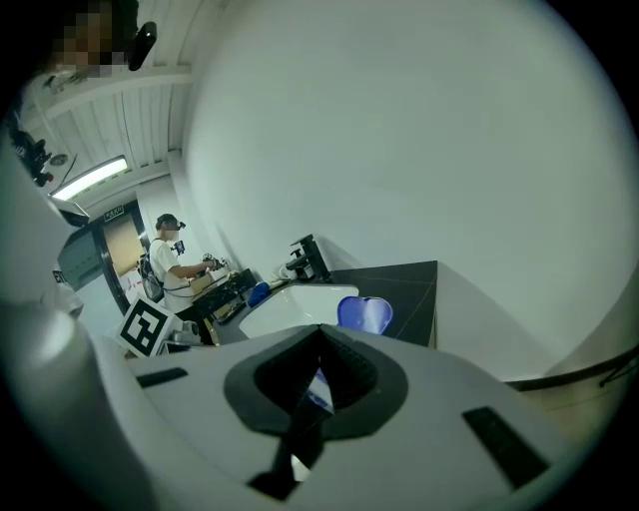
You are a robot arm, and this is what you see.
Which is further off, point (448,344) or point (452,232)?
A: point (448,344) B: point (452,232)

A

i need the depth for point (444,192)
A: 20.9 inches B: 5.7 inches C: 10.9 inches

C

how far away is point (448,344) from point (388,132)
A: 61.2 inches B: 41.3 inches C: 90.7 inches D: 27.9 inches

D

Measure the straight-line distance from point (444,192) to point (345,277).
A: 9.1 inches B: 15.2 inches C: 25.4 inches D: 5.4 inches

B

Distance of point (388,132) from the lens?
A: 8.0 inches B: 11.4 inches

B

Which is more close to camera, point (345,277) or point (261,285)?
A: point (261,285) B: point (345,277)

B

does the camera sit more than 8.8 inches from point (327,290)
A: Yes B: No

A

